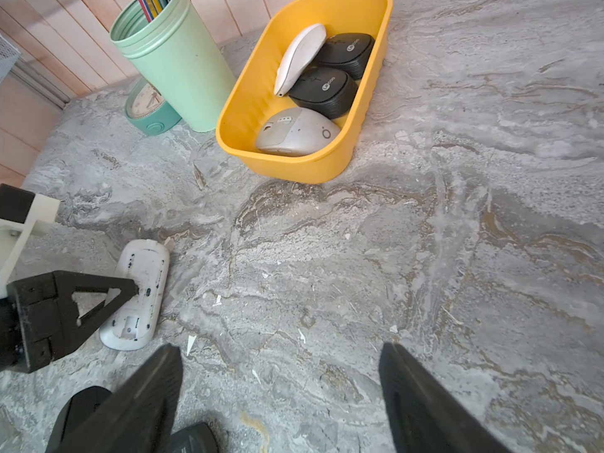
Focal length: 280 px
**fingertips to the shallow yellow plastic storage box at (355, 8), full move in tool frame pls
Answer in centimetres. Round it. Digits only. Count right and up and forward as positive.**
[+9, +13, +36]

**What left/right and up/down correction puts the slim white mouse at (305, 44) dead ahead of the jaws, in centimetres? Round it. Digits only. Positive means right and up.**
[+3, +9]

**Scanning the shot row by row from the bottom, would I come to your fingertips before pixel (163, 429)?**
no

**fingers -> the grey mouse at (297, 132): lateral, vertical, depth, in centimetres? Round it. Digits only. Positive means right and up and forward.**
[+1, +1, +25]

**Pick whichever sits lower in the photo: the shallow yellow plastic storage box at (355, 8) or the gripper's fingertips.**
the gripper's fingertips

